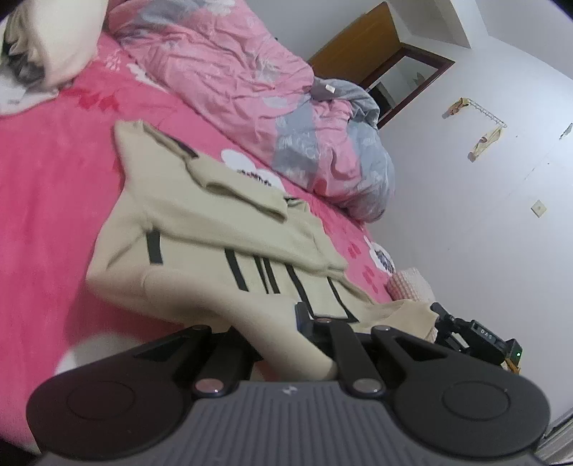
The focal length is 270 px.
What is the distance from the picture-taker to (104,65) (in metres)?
0.39

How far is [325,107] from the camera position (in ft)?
2.89

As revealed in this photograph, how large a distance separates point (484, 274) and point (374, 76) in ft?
7.93

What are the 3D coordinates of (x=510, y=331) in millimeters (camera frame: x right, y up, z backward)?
(1235, -474, -1041)

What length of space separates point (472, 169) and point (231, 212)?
175.6 centimetres

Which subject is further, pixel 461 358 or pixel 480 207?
pixel 480 207

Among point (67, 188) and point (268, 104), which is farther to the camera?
point (268, 104)

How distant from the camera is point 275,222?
0.49 metres

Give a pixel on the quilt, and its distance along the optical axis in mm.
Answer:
(251, 90), 704 mm

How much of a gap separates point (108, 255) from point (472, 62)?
279.5 cm

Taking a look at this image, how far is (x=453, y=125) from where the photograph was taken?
1.59 meters

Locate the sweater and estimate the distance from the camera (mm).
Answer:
[201,229], 308 mm

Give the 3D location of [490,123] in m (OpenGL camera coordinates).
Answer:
(1.478, 0.890, -1.370)

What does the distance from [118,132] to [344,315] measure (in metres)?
0.46

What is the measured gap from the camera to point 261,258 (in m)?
0.38

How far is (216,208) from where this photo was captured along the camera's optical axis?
35.9 centimetres

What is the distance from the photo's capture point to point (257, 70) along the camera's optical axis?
0.76m

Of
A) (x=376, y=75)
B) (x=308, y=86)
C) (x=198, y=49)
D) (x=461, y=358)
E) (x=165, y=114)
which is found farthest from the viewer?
(x=376, y=75)

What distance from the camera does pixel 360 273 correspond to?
676 millimetres
